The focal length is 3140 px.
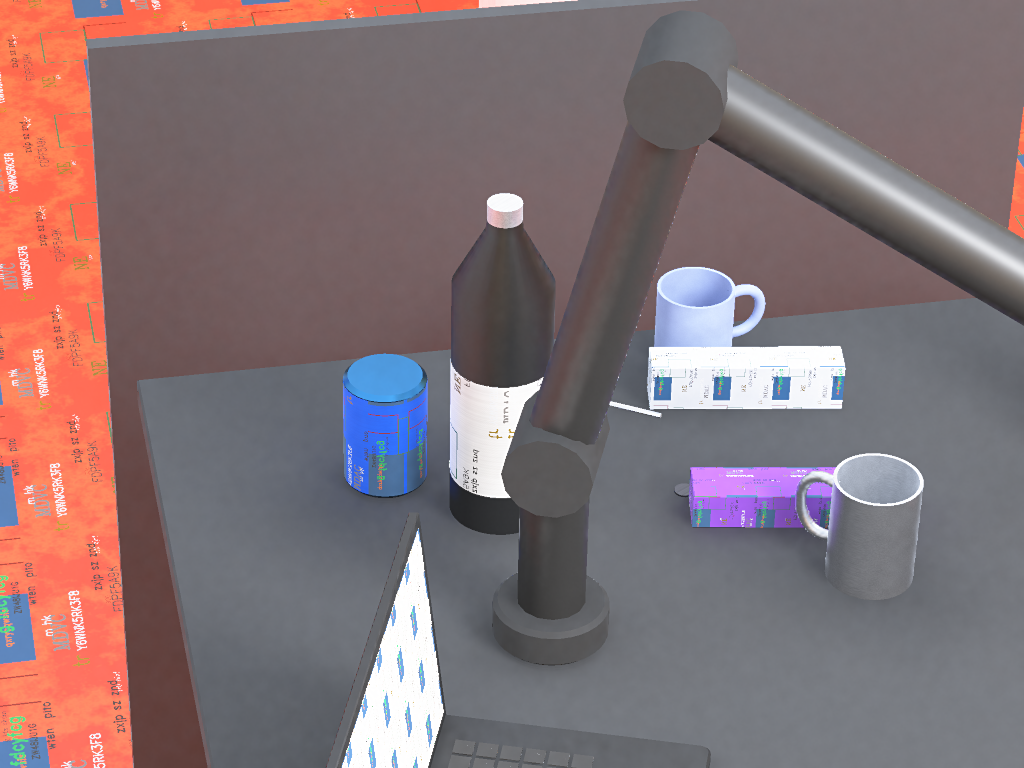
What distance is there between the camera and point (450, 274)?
323.6 cm

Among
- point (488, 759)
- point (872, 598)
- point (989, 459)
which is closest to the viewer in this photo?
point (488, 759)

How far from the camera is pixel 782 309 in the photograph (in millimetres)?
3346

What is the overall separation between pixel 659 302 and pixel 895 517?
1.317 feet

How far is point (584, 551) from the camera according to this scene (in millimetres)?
2573

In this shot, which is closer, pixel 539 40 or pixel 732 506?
pixel 732 506

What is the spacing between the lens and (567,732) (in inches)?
98.78

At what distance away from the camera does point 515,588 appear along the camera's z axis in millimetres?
2625

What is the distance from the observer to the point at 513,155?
10.405 ft

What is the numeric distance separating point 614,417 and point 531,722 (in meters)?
0.442

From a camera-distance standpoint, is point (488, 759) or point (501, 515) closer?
point (488, 759)

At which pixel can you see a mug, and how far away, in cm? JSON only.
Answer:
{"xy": [701, 308], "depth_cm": 291.0}

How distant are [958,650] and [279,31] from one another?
92.3cm

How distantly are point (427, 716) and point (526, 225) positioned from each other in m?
0.878

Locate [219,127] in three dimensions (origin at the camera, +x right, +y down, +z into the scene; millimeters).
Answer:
(-287, -252, 3085)

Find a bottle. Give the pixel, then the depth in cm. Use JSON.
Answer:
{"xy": [495, 361], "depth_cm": 264.4}

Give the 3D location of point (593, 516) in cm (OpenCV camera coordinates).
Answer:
(7.2, 11.7, 277.0)

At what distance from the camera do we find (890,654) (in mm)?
2618

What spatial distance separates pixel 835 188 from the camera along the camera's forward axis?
2315 mm
